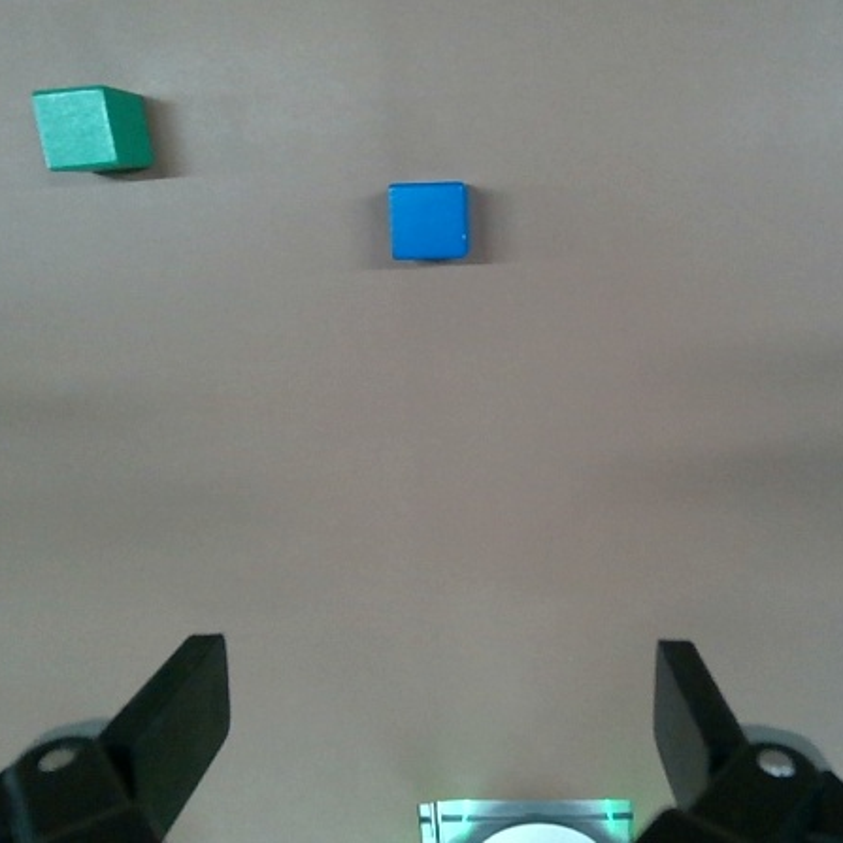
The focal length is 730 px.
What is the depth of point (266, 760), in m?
0.663
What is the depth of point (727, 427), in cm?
56.9
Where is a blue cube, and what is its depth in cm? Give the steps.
Position in the image: (427, 212)
Opposite edges: (427, 184), (430, 259)
Apparent size = sqrt((430 - 427)^2 + (259 - 184)^2) = 75 px
Actual size: about 4.9 cm
Distance = focal length * actual size / apparent size = 730 * 4.9 / 75 = 47.7 cm
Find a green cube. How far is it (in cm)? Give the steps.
Position in the image: (91, 127)
Opposite edges: (88, 85), (96, 170)
Apparent size = sqrt((96 - 88)^2 + (170 - 85)^2) = 85 px
Actual size: about 5.3 cm
Distance = focal length * actual size / apparent size = 730 * 5.3 / 85 = 45.5 cm
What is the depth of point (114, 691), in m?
0.647
